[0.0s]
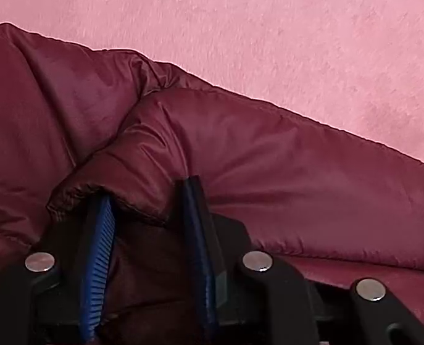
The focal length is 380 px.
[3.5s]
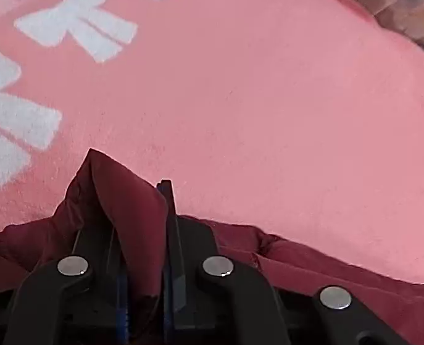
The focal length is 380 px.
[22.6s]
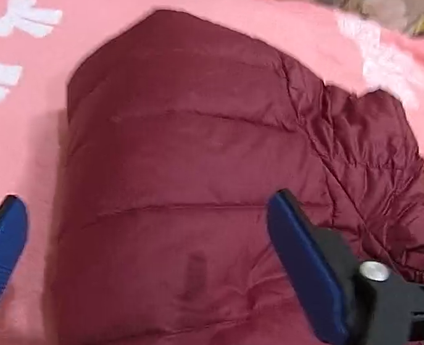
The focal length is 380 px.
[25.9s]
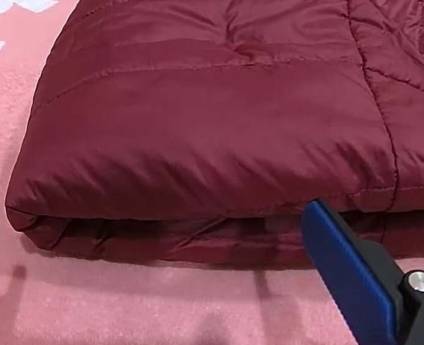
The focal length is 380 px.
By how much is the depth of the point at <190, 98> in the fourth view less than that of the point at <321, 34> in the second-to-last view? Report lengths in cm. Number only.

48.0

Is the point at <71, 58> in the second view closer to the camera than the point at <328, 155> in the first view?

No

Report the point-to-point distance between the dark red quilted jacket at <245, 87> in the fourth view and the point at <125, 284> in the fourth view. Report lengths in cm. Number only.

9.3

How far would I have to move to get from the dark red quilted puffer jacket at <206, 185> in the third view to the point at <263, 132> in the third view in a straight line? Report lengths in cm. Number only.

5.4

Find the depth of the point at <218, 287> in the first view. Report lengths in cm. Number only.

7.8

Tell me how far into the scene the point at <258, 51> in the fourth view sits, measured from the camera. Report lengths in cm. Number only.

15.3

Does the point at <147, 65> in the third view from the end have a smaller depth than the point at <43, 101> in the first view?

No

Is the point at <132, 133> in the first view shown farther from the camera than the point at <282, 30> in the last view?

No

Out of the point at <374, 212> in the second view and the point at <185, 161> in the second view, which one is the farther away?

point at <374, 212> in the second view

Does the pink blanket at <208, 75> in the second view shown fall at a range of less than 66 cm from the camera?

Yes

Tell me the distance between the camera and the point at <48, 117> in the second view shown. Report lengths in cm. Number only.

23.2

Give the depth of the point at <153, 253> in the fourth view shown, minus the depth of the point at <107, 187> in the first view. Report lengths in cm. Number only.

5.3

